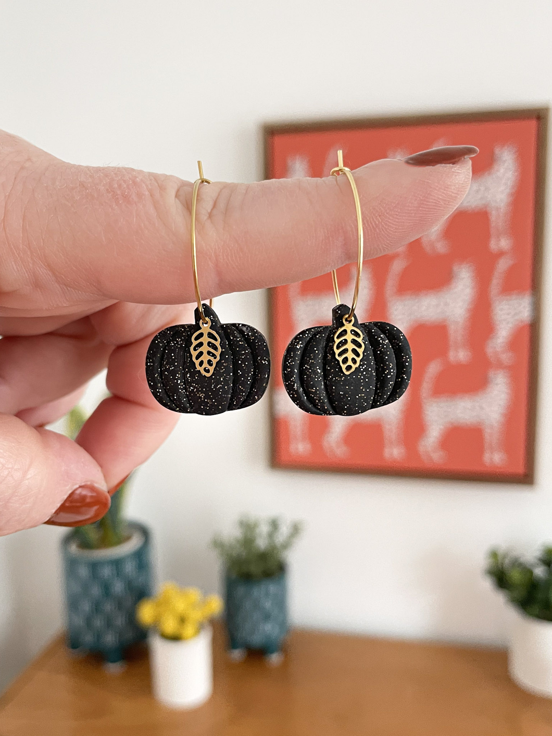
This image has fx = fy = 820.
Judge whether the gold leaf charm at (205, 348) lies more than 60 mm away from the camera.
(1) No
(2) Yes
2
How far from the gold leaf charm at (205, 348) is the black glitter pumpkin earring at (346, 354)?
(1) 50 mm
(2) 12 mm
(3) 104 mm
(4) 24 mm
4
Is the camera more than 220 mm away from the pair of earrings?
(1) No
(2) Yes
1
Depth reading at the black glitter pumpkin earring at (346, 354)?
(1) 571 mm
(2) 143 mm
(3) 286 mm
2
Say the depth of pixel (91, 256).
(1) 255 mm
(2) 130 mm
2
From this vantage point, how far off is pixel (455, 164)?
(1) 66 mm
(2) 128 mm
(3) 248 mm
2
